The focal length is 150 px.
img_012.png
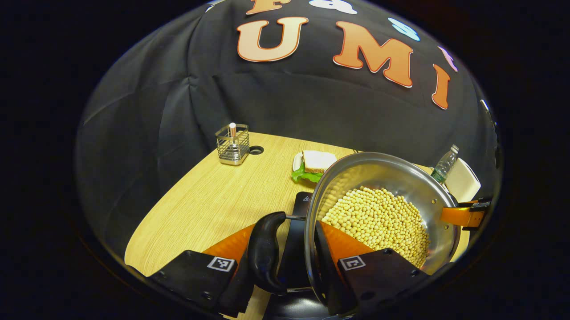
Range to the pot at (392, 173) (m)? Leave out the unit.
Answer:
0.200
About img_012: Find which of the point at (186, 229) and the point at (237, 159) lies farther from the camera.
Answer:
point at (237, 159)
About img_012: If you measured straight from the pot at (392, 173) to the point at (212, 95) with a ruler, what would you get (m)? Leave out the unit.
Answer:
0.733
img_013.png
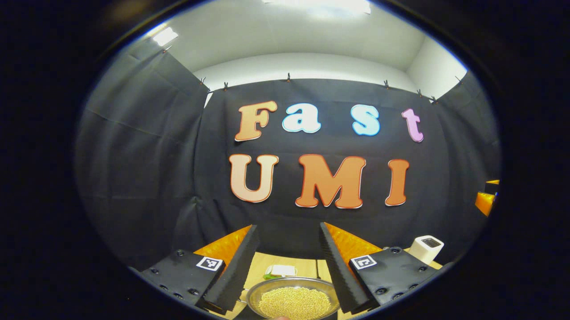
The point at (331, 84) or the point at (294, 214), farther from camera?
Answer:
point at (331, 84)
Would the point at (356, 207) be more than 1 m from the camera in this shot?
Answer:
No
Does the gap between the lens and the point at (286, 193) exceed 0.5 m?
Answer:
Yes
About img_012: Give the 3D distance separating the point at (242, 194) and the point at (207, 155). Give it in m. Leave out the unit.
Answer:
0.212
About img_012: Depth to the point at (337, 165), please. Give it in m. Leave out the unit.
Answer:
0.166
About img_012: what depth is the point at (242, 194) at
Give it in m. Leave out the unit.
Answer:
0.291
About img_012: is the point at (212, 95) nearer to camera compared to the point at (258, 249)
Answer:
No
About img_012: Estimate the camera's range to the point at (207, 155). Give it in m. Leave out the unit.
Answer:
0.400
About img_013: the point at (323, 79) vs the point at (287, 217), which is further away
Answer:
point at (323, 79)
